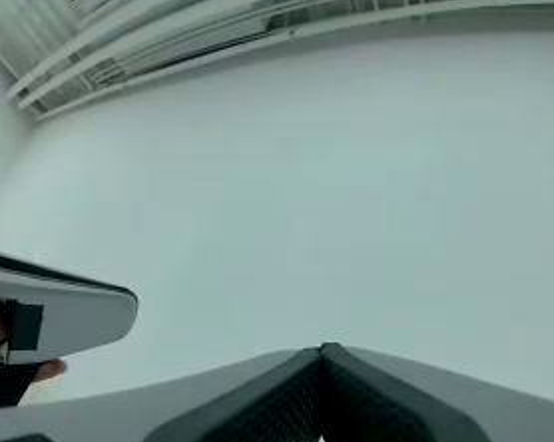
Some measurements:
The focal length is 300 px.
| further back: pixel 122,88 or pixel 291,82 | pixel 122,88 |
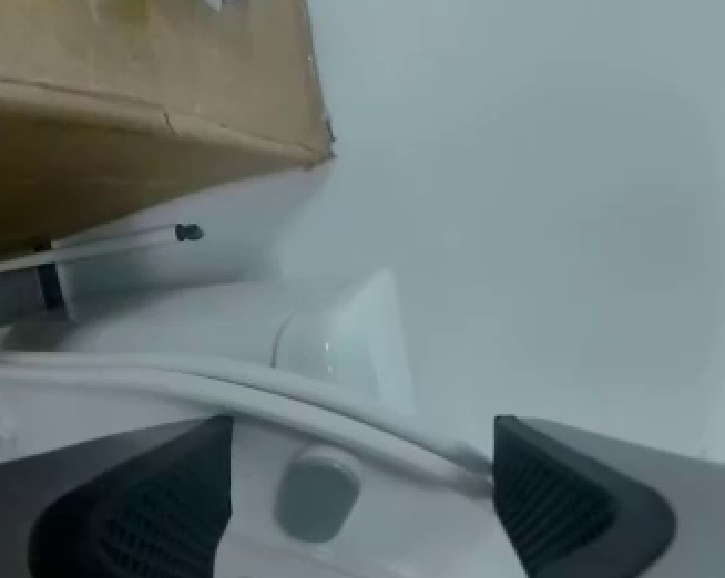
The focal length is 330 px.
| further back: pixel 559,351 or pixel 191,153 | pixel 559,351 |
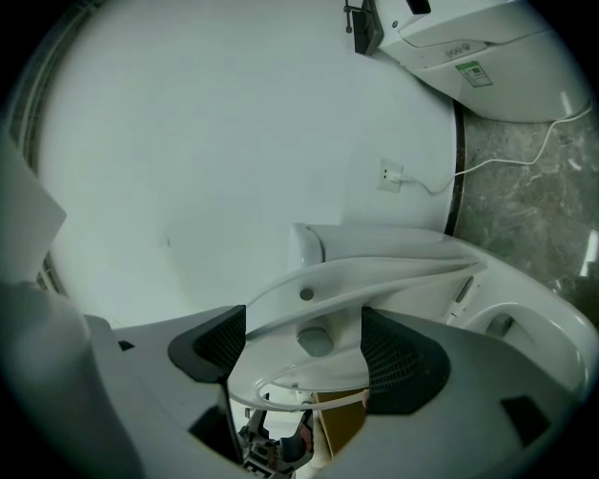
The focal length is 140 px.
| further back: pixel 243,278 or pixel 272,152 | pixel 243,278 |
